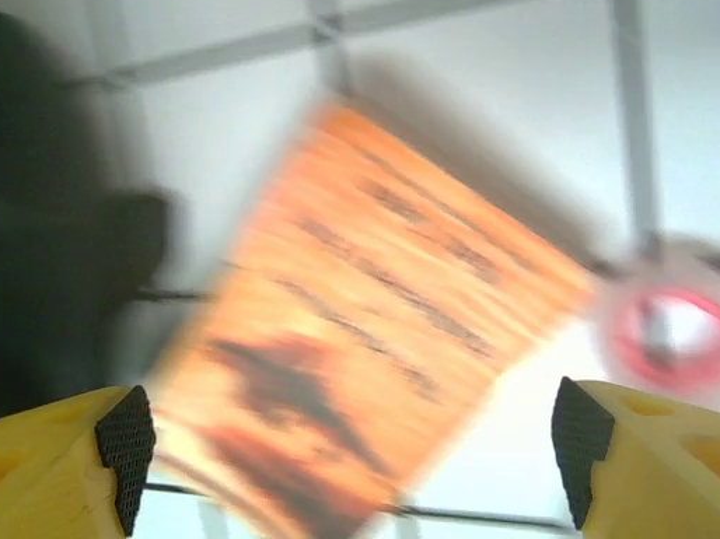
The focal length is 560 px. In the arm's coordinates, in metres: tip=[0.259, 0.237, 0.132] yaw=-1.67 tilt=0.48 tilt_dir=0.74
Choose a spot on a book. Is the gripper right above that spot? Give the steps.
Book: pixel (367, 315)
Where the gripper would land: (454, 268)
Gap right in the picture ≈ -0.030 m
Gap up in the picture ≈ -0.019 m
Picture right, in the arm's axes = (cos(yaw), sin(yaw)) = (cos(-1.67), sin(-1.67)) = (-0.099, -0.995)
Picture up, in the arm's axes = (-sin(yaw), cos(yaw)) = (0.995, -0.099)
Move = gap right * picture right + gap up * picture up = -0.030 * (-0.099, -0.995) + (-0.019) * (0.995, -0.099) = (-0.016, 0.032) m
Goal = tip + move = (0.259, 0.237) + (-0.016, 0.032) = (0.243, 0.269) m
Length of the move = sqrt((-0.016)^2 + 0.032^2) = 0.036 m
Lined up (within 0.02 m)? 0.036 >= 0.02, so no
